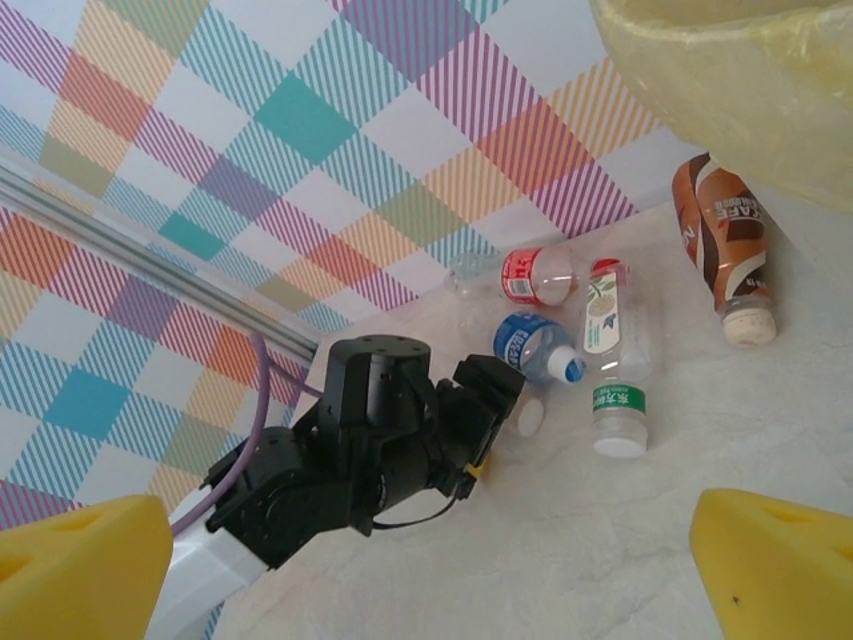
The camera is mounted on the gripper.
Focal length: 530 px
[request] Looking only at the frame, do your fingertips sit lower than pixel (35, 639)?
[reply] no
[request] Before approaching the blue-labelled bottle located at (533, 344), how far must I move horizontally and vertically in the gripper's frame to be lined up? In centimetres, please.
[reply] right 10.2 centimetres; down 16.1 centimetres
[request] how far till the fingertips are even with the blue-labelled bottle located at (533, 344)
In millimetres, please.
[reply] about 360 millimetres
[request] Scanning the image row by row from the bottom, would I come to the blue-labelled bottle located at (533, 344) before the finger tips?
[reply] no
